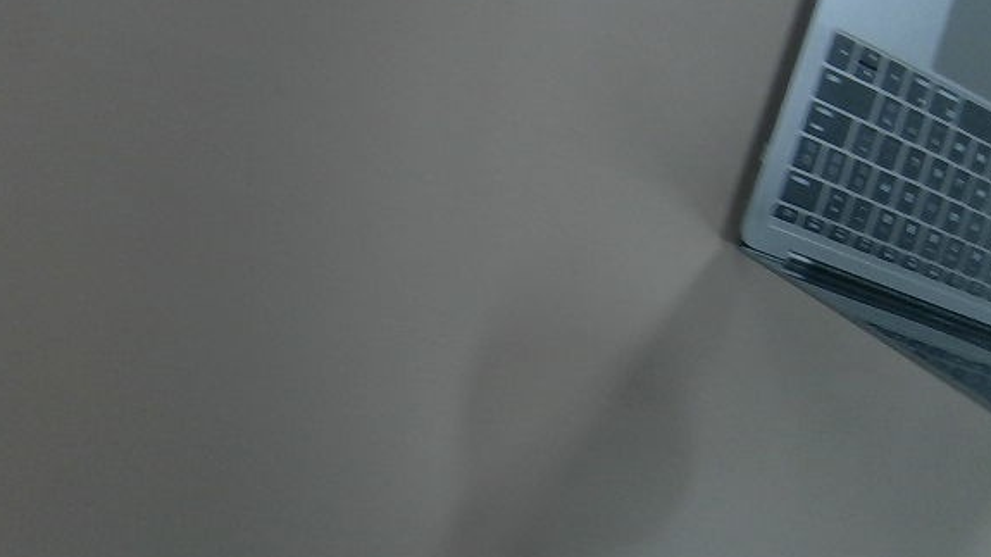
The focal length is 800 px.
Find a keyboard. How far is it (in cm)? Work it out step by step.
Pixel: (895, 168)
Edges: (883, 261), (946, 86)
Apparent span = sqrt((946 - 883)**2 + (261 - 86)**2) = 186 px
Real span ~ 10.2 cm
Distance from the camera = focal length * real span / apparent span = 800 * 10.2 / 186 = 43.9 cm
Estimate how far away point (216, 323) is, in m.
0.330
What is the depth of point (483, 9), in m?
0.353
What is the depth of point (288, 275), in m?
0.338
